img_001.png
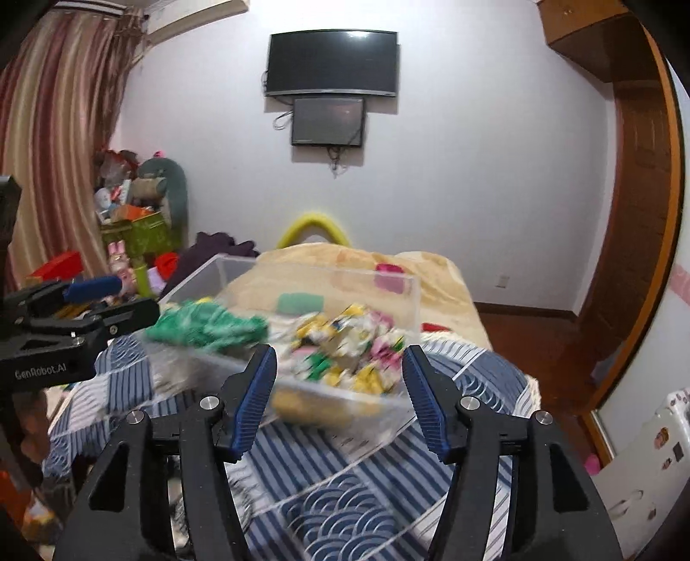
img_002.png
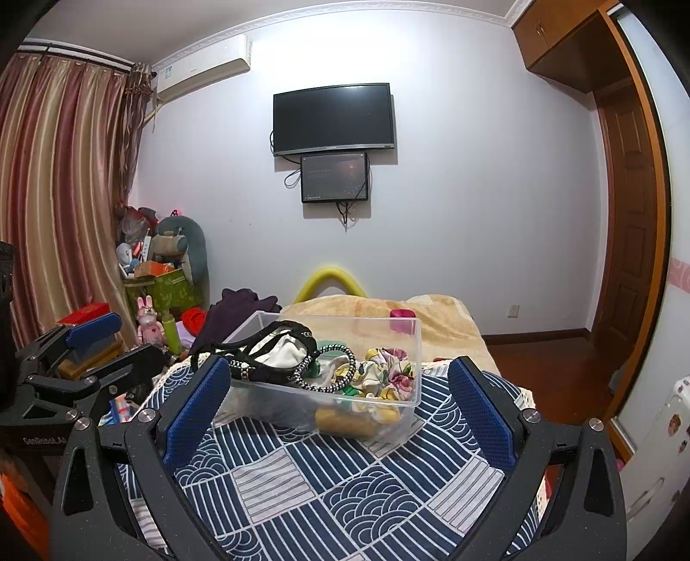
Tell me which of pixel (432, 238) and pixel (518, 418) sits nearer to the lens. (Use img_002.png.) pixel (518, 418)
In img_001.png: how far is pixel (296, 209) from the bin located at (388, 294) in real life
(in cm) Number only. 136
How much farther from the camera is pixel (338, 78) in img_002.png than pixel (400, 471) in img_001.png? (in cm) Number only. 113
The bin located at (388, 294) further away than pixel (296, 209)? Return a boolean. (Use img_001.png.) false
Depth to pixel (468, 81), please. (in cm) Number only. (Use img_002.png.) 118
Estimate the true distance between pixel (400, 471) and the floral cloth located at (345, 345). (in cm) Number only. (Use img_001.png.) 11
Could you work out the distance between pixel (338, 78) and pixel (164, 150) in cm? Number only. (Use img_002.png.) 142
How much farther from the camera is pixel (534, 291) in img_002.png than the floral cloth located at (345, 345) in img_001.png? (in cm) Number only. 131
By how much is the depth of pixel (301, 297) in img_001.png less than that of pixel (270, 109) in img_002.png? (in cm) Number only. 109
